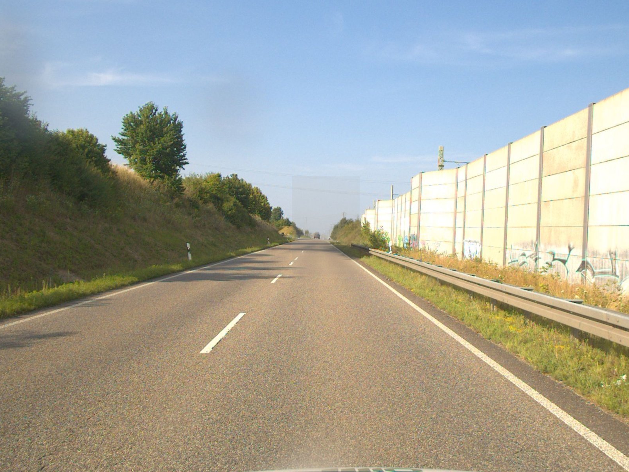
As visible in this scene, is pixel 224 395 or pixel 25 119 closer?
pixel 224 395

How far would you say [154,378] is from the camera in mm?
6844

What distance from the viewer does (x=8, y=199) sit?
77.2 feet

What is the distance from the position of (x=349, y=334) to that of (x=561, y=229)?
55.0 feet

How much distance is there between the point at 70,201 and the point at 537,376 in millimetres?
26937

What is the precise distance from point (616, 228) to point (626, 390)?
1508 cm

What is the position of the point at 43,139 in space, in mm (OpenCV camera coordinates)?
(-13265, -4514, 31522)

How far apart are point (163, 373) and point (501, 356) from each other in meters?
4.36

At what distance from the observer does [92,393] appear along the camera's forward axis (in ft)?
20.6

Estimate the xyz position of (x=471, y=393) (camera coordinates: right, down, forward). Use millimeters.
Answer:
(1579, 1512, 6344)

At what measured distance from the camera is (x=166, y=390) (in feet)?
20.8

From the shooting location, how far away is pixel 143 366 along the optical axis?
7503 millimetres

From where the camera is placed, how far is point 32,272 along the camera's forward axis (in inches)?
778

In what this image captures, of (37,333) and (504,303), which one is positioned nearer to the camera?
(37,333)

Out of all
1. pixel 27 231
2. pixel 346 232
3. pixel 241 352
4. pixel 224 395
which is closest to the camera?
pixel 224 395

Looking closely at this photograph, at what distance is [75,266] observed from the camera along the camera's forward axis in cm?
2337

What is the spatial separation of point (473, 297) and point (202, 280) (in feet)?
34.5

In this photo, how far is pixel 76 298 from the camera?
1454 cm

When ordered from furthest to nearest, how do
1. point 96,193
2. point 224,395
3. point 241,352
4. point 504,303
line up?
point 96,193 > point 504,303 > point 241,352 > point 224,395

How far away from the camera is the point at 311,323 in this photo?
1139 centimetres

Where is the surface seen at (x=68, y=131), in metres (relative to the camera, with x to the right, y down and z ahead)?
(-14.24, -5.73, 37.25)

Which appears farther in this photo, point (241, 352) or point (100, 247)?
point (100, 247)

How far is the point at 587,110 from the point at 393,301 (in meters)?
11.7
